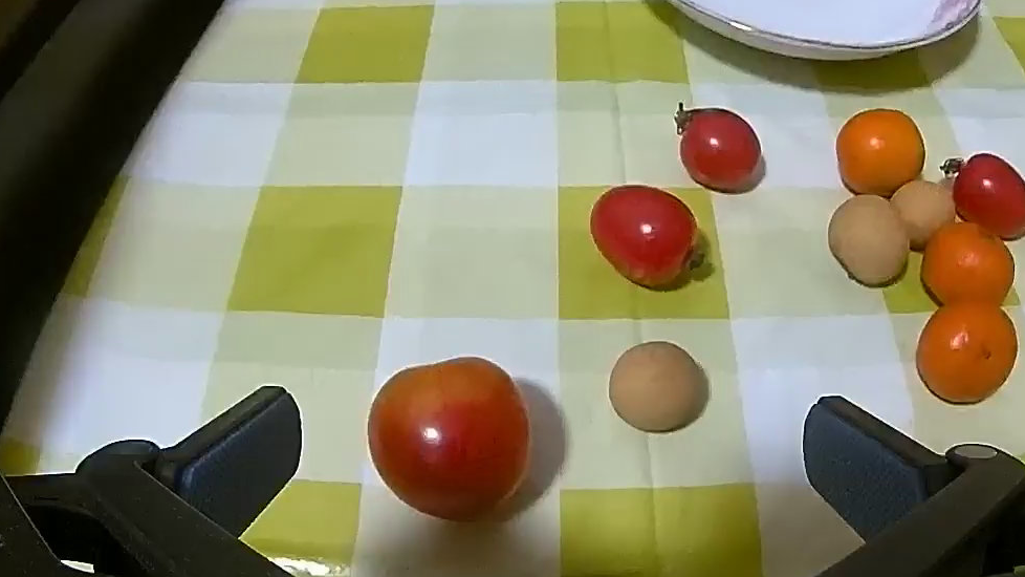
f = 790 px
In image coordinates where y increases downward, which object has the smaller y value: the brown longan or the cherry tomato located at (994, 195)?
The cherry tomato

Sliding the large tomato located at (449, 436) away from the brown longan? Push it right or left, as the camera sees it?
Left

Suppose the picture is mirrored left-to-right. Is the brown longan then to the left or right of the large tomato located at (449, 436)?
Left

